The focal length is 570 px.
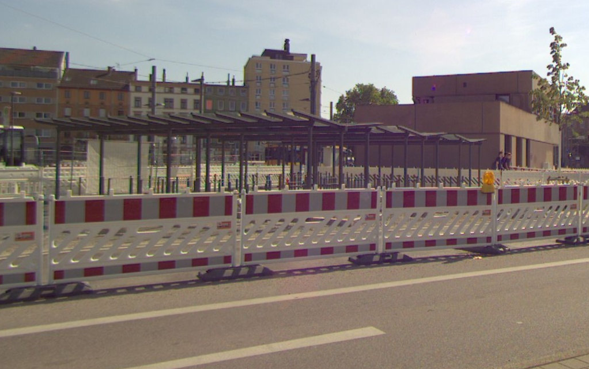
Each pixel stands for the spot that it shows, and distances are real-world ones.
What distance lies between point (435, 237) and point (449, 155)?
23.4 m

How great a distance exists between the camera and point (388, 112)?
3329 centimetres

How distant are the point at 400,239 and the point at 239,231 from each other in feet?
11.4

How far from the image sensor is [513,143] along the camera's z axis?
3469cm

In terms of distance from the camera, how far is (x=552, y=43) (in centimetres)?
1824

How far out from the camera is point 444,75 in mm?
40377

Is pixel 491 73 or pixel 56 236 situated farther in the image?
pixel 491 73

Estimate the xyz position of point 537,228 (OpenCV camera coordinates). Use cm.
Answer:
(437, 79, 975)

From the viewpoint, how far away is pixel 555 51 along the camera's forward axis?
59.5 ft

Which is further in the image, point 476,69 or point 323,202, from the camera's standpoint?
point 476,69

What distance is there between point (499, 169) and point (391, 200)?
1981 centimetres

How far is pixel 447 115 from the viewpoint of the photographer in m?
31.2

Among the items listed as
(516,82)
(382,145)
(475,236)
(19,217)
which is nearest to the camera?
(19,217)

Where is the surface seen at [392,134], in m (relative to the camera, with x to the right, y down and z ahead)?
(3.55, -1.74, 20.19)

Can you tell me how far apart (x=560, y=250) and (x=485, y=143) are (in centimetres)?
2282

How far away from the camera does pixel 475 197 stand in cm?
916

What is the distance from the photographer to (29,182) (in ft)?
63.2

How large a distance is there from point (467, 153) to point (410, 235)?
23268mm

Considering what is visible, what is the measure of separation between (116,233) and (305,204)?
594 centimetres

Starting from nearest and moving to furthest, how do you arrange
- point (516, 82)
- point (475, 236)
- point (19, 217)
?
1. point (19, 217)
2. point (475, 236)
3. point (516, 82)

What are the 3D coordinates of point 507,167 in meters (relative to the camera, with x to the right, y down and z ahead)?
(10.39, -0.74, 26.54)

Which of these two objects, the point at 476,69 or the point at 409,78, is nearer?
the point at 476,69

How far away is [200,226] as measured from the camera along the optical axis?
13.5 meters
